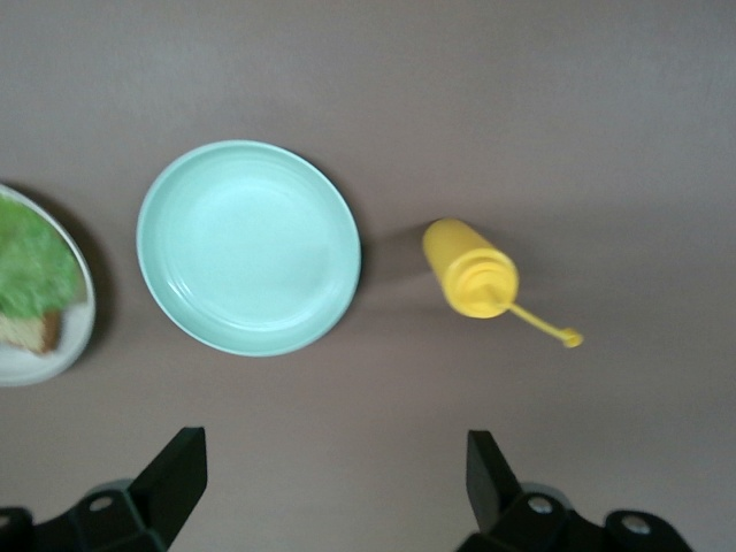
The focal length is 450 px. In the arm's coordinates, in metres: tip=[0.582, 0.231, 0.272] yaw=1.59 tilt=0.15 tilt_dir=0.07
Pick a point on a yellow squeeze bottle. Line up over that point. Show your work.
Yellow squeeze bottle: at (478, 278)
Spot straight below the gripper: (354, 270)
Offset right in the picture: about 0.082 m
Offset up in the picture: about 0.025 m
Picture right, in the arm's axes = (cos(yaw), sin(yaw)) = (cos(1.59), sin(1.59)) = (-0.019, 1.000)
Picture up, in the arm's axes = (-sin(yaw), cos(yaw)) = (-1.000, -0.019)
Move = offset right * picture right + offset up * picture up = 0.082 * (-0.019, 1.000) + 0.025 * (-1.000, -0.019) = (-0.027, 0.082) m
Target = tip + move = (0.582, 0.231) + (-0.027, 0.082) = (0.555, 0.313) m
Length of the move = sqrt((-0.027)^2 + 0.082^2) = 0.086 m
Lined up already (within 0.02 m)? 0.086 >= 0.02, so no
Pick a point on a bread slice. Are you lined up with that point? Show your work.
Bread slice: at (31, 334)
Spot straight below the gripper: (354, 270)
Offset right in the picture: about -0.310 m
Offset up in the picture: about -0.060 m
Picture right, in the arm's axes = (cos(yaw), sin(yaw)) = (cos(1.59), sin(1.59)) = (-0.019, 1.000)
Picture up, in the arm's axes = (-sin(yaw), cos(yaw)) = (-1.000, -0.019)
Move = offset right * picture right + offset up * picture up = -0.310 * (-0.019, 1.000) + (-0.060) * (-1.000, -0.019) = (0.066, -0.309) m
Target = tip + move = (0.582, 0.231) + (0.066, -0.309) = (0.648, -0.078) m
Length of the move = sqrt(0.066^2 + (-0.309)^2) = 0.316 m
Lined up (within 0.02 m)? 0.316 >= 0.02, so no
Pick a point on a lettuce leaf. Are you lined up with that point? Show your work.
Lettuce leaf: at (39, 276)
Spot straight below the gripper: (354, 270)
Offset right in the picture: about -0.282 m
Offset up in the picture: about 0.000 m
Picture right, in the arm's axes = (cos(yaw), sin(yaw)) = (cos(1.59), sin(1.59)) = (-0.019, 1.000)
Picture up, in the arm's axes = (-sin(yaw), cos(yaw)) = (-1.000, -0.019)
Move = offset right * picture right + offset up * picture up = -0.282 * (-0.019, 1.000) + 0.000 * (-1.000, -0.019) = (0.005, -0.282) m
Target = tip + move = (0.582, 0.231) + (0.005, -0.282) = (0.587, -0.051) m
Length of the move = sqrt(0.005^2 + (-0.282)^2) = 0.282 m
Lined up (within 0.02 m)? 0.282 >= 0.02, so no
